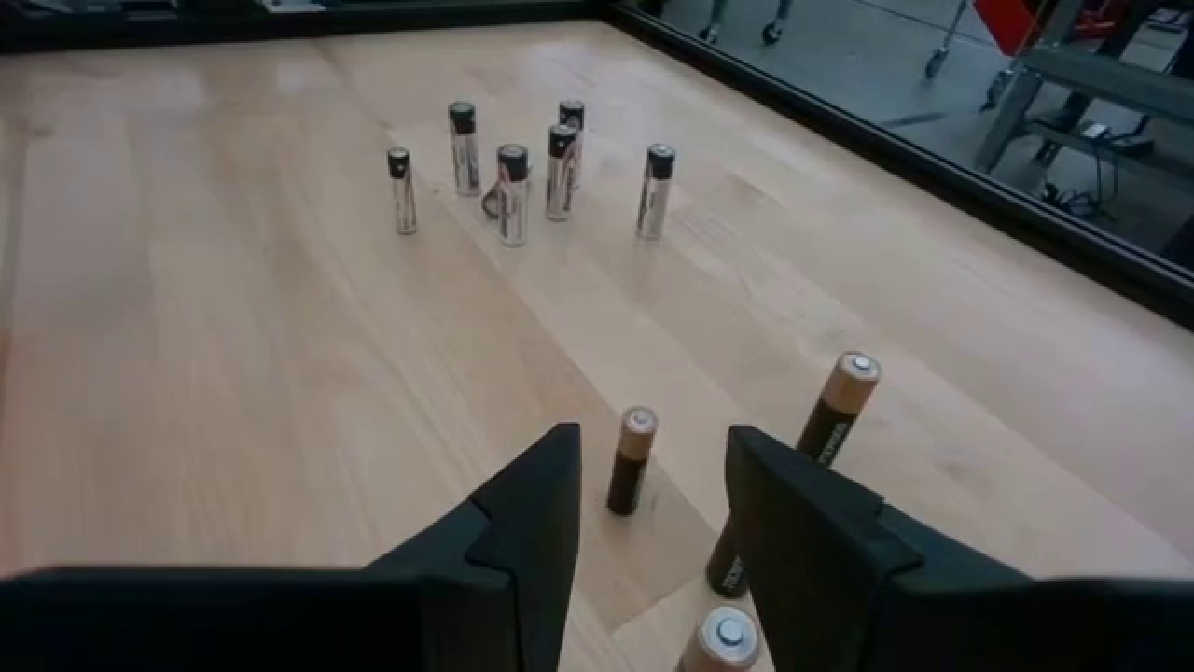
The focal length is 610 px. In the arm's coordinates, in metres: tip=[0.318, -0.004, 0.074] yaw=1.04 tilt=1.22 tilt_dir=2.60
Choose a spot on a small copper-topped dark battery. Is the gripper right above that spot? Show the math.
Small copper-topped dark battery: pixel (640, 420)
Spot straight below the gripper: (631, 644)
Gap right in the image ≈ 0.001 m
Gap up in the image ≈ 0.044 m
Image right, in the arm's axes = (cos(yaw), sin(yaw)) = (cos(1.04), sin(1.04)) = (0.506, 0.862)
Image up, in the arm's axes = (-sin(yaw), cos(yaw)) = (-0.862, 0.506)
Move = gap right × image right + gap up × image up = 0.001 × (0.506, 0.862) + 0.044 × (-0.862, 0.506) = (-0.037, 0.023) m
Target = tip + move = (0.318, -0.004) + (-0.037, 0.023) = (0.281, 0.019) m
Distance to move = √((-0.037)² + 0.023²) = 0.044 m
Lined up (within 0.02 m)? 0.044 ≥ 0.02, so no
